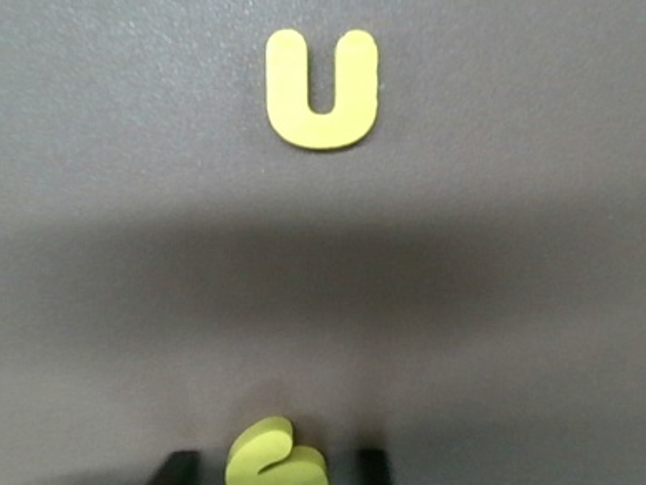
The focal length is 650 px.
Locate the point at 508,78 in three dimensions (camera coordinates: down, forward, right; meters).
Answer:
(-0.036, 0.142, 0.041)

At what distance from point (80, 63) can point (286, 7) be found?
0.04 meters

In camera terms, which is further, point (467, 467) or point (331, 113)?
point (467, 467)

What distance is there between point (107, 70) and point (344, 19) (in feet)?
0.17

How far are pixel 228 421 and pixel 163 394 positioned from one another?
0.02 metres

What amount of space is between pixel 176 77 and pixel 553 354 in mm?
108

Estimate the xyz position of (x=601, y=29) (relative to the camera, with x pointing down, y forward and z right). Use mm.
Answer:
(-47, 142, 62)

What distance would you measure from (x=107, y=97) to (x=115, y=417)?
0.240 feet

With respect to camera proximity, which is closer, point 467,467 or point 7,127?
point 7,127

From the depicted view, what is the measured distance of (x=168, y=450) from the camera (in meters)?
0.15

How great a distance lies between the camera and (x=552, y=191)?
0.484ft

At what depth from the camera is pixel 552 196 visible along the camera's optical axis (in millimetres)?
148

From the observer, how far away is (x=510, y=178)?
0.480ft

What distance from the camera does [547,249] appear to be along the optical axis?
0.15 metres

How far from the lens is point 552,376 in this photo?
15.5 cm

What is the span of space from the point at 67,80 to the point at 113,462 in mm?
88

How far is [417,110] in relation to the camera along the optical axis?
0.14 m

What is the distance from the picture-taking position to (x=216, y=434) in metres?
0.15

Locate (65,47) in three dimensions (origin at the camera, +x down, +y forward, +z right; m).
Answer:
(-0.041, 0.135, -0.055)

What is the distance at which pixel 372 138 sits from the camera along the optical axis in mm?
143
